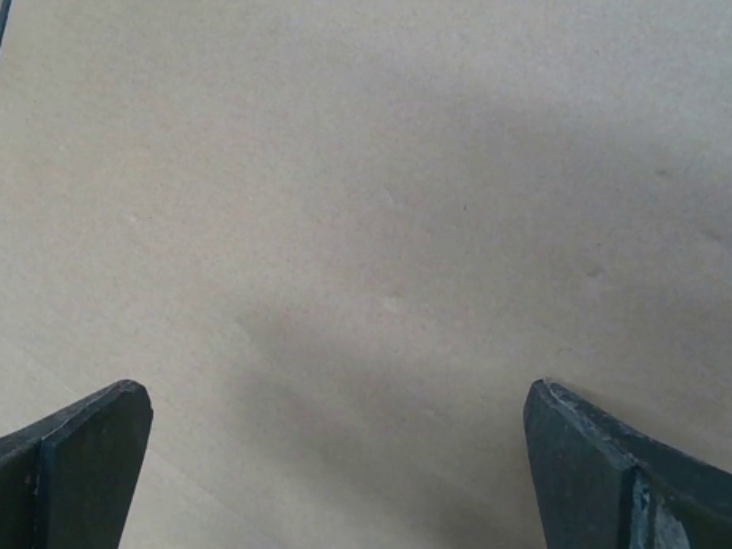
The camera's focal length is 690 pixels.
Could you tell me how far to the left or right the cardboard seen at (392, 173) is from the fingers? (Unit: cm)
1.4 cm to the right

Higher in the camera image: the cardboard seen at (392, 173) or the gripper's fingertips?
the cardboard seen at (392, 173)

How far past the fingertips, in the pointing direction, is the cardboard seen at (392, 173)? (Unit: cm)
~5.0 cm

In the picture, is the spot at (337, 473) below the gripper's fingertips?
yes

